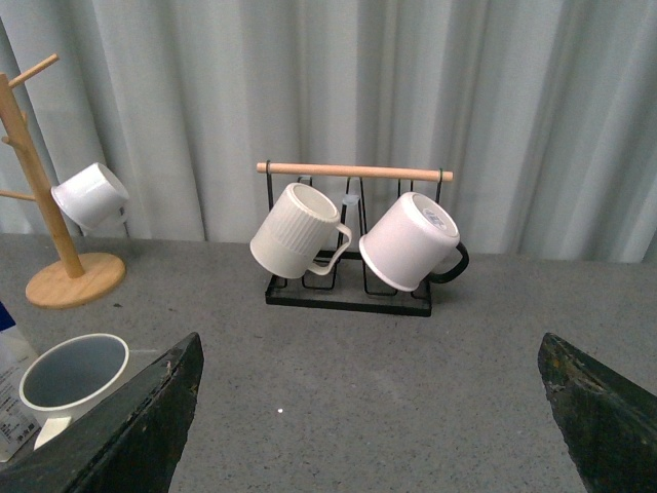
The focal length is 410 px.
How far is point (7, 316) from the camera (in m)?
0.357
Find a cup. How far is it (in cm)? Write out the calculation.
Position in the image: (302, 220)
Edge pixels: (278, 274), (328, 199)
Span in the image = √((328 - 278)² + (274 - 199)²) = 90 px
Real span ≈ 11.3 cm
Depth = focal length · real span / span in the image = 410 · 11.3 / 90 = 51.5 cm
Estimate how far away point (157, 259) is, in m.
0.667
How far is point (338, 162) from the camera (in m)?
0.634
